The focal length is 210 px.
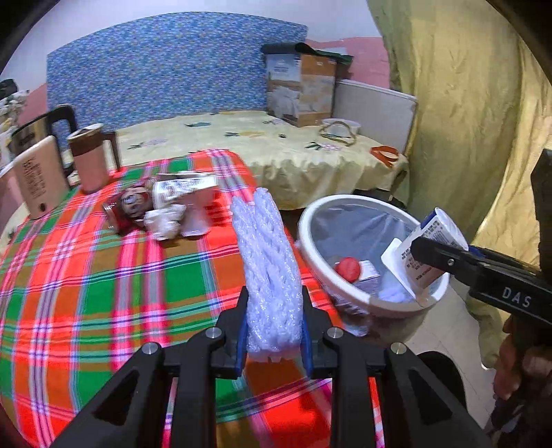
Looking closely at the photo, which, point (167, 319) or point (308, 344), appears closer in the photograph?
point (308, 344)

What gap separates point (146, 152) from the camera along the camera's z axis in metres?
0.693

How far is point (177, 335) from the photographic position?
0.153 meters

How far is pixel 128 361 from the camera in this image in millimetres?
53

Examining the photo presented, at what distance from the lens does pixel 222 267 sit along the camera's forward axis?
0.216m

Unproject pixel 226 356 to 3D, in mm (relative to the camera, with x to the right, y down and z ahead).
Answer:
(-17, 43, 68)

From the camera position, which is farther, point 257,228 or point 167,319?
point 167,319

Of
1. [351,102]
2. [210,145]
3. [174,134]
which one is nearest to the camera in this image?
[210,145]

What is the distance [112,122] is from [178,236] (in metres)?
1.378

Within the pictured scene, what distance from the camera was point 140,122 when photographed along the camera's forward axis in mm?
1049

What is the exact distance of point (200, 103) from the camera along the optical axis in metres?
1.172

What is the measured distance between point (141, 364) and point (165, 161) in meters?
0.466

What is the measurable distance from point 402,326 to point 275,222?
0.208 m

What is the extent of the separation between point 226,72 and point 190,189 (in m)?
1.390

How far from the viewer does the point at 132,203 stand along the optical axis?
23.3 centimetres

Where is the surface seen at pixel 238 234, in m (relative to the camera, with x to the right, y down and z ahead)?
(-0.020, -0.002, 0.123)

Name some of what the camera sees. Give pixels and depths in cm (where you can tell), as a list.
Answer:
- yellow sheet (276, 152): 69.6 cm
- yellow-green curtain (465, 121)
- cardboard box (299, 90): 101.2 cm
- bin (310, 238)
- kettle (38, 176)
- long white bubble-wrap roll (267, 252): 11.2 cm

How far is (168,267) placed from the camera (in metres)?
0.207
